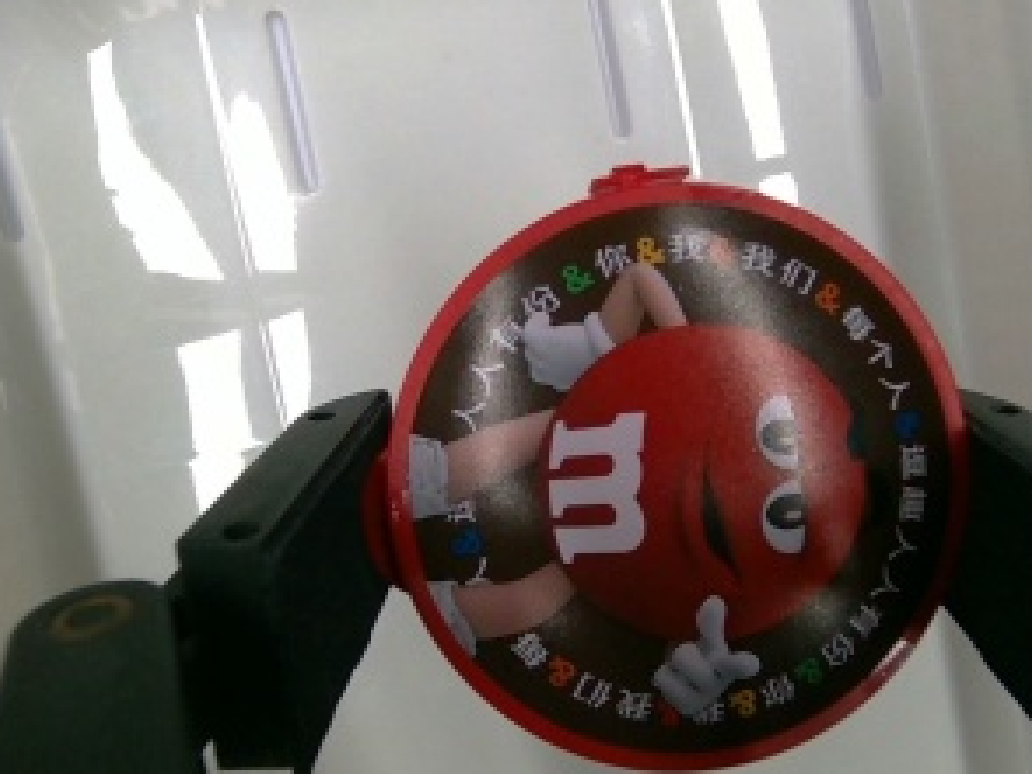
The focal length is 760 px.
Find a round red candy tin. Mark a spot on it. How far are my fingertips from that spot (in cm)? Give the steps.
Where the fingertips would meet: at (650, 425), depth ≈ 11.2 cm
Round red candy tin: at (673, 471), depth ≈ 7.7 cm
Forward = object depth - fingertip depth = 7.7 - 11.2 = -3.5 cm
Right of the fingertips ≈ 0.0 cm
Down from the fingertips ≈ 0.3 cm
Total distance = sqrt(forward^2 + right^2 + down^2) = sqrt((-3.5)^2 + 0.0^2 + 0.3^2) = 3.5 cm
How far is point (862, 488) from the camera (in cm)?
7.8
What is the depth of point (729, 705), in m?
0.079
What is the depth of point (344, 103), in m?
0.153
